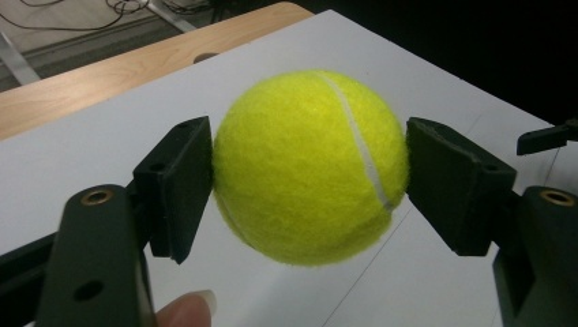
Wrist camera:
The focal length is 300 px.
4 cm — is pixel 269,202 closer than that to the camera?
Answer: no
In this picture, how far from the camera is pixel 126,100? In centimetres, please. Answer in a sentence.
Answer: I'd estimate 31.4 cm.
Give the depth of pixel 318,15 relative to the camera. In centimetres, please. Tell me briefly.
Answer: About 50.8 cm.
